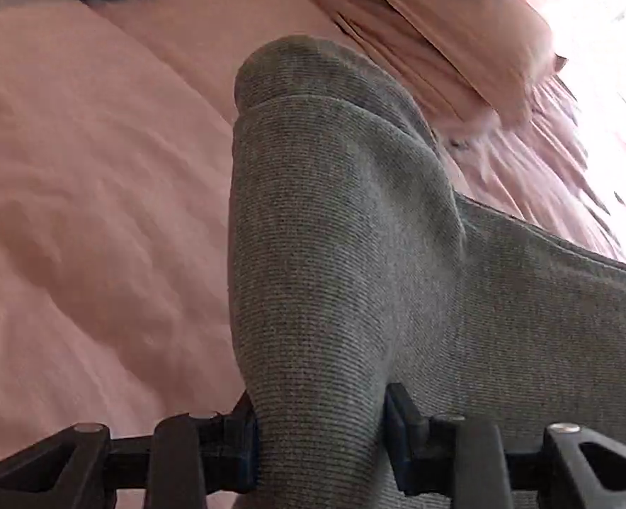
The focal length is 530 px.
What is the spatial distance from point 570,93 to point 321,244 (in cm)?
132.5

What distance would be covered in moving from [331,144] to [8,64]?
0.38 m

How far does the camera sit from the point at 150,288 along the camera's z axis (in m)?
0.34

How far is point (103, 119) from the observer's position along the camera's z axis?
0.41m

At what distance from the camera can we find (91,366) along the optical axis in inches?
11.58

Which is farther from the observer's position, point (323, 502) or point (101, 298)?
point (101, 298)

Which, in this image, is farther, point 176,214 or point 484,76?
point 484,76

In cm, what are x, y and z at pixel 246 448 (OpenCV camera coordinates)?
(-1.4, 3.9, 10.1)

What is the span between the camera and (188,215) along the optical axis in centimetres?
40.7

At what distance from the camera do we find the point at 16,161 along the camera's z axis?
1.115 ft

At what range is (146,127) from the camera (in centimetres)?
44.1

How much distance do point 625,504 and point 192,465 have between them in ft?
0.23

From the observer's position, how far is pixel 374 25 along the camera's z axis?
71.0 centimetres

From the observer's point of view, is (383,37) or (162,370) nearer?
(162,370)

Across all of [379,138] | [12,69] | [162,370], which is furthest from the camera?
[12,69]

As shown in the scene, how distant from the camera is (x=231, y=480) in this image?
97mm

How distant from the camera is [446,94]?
0.70 metres

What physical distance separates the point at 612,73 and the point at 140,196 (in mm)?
2472

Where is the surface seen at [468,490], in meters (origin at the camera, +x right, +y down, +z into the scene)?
(0.024, 0.036, 0.073)

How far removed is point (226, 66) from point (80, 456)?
1.743ft

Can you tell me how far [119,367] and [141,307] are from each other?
43 mm

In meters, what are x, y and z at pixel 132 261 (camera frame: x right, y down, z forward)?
(-0.125, 0.005, 0.350)

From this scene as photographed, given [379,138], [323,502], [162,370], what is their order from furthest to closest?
[162,370] > [379,138] > [323,502]
